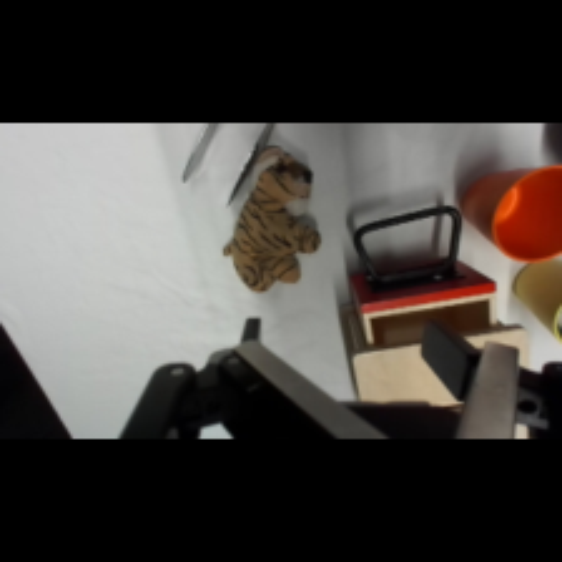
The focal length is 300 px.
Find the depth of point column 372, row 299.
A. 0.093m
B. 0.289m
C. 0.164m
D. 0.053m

B

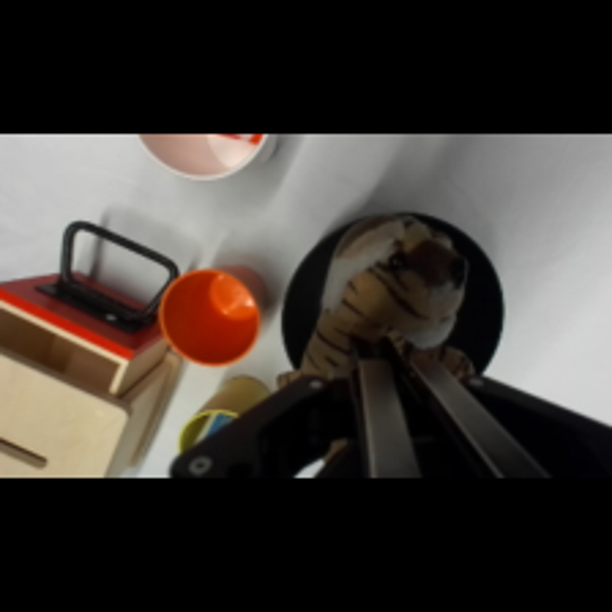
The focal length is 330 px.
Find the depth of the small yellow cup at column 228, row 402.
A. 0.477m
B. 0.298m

B

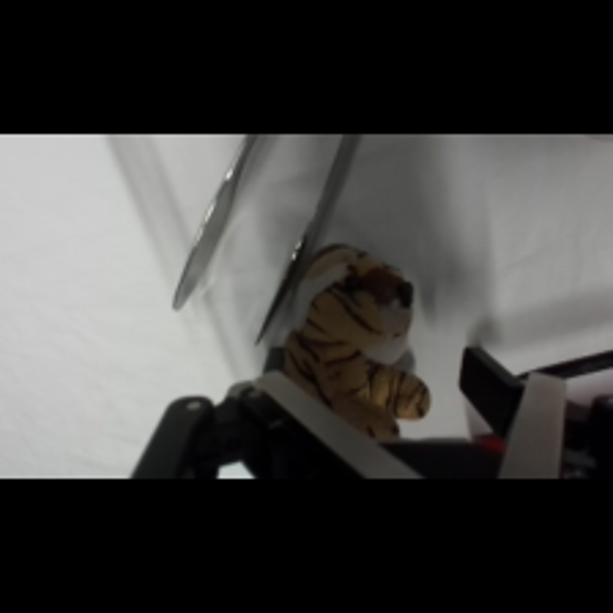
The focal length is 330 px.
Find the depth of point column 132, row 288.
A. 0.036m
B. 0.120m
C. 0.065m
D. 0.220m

D

